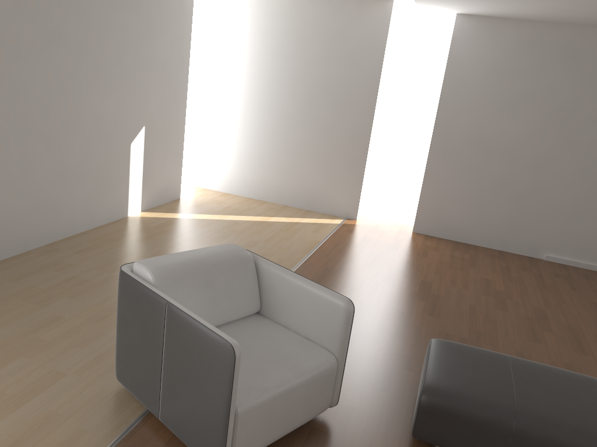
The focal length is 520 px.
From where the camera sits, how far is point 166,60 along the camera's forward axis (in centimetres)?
550

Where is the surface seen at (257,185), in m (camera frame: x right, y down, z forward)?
(-0.53, -0.49, 6.81)

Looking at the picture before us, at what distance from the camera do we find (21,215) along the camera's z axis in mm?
4062

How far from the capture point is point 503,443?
2324mm

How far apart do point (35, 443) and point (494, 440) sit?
202 cm

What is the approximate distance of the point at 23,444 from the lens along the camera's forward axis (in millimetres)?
2206

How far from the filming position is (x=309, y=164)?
21.4 feet

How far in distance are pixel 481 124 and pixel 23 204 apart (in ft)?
15.3

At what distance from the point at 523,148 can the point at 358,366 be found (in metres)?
3.73

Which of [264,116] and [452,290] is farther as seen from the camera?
[264,116]

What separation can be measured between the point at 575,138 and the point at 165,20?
4.50 meters

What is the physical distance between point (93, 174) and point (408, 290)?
3045 mm

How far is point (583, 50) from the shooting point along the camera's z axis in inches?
210

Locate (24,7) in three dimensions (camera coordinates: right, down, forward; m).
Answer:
(-1.96, -1.54, 3.69)

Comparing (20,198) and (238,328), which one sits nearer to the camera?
(238,328)

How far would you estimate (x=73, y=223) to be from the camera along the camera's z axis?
15.2 ft

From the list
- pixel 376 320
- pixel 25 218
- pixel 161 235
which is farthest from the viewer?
pixel 161 235

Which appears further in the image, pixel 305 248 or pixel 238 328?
pixel 305 248

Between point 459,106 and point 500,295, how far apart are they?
7.53 feet

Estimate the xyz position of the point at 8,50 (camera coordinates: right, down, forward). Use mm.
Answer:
(-2044, -1222, 3643)

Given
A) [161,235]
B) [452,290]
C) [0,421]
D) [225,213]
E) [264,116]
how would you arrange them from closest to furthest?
1. [0,421]
2. [452,290]
3. [161,235]
4. [225,213]
5. [264,116]

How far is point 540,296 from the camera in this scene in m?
4.75

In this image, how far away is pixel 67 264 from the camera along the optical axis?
13.3ft
